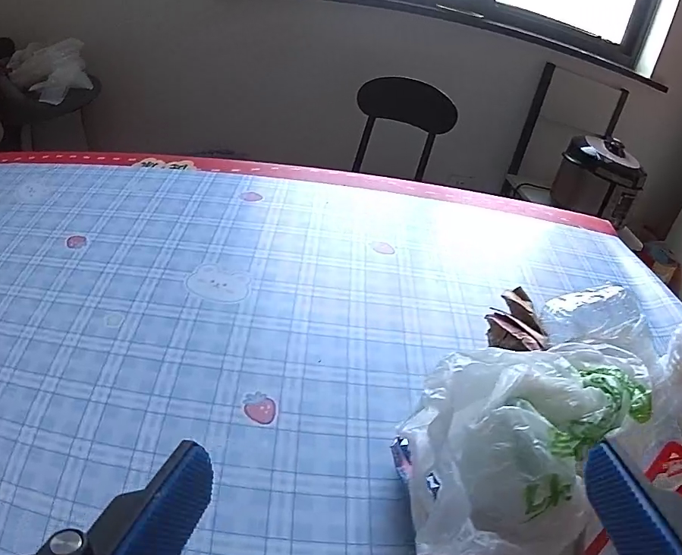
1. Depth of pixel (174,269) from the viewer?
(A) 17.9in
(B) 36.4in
(A) 17.9in
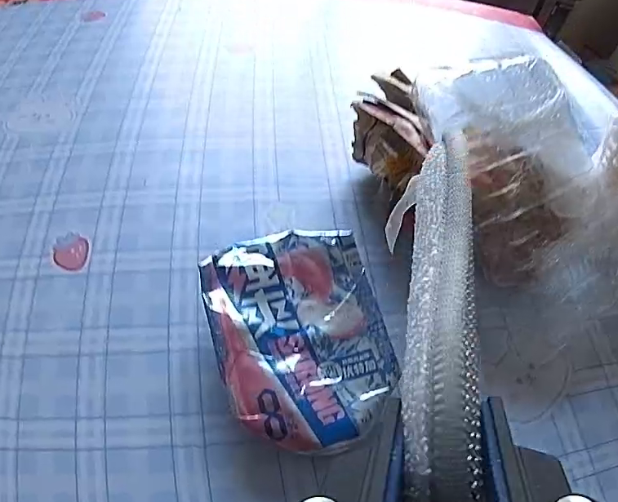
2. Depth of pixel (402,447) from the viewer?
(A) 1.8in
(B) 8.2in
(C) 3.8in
(C) 3.8in
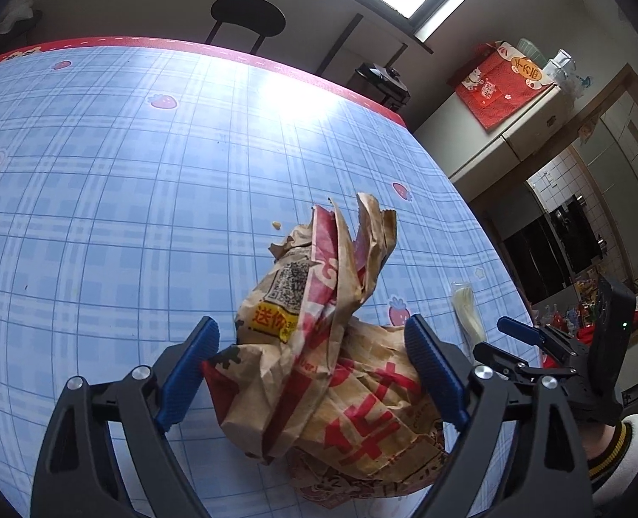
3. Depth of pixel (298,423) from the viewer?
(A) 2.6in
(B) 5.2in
(A) 2.6in
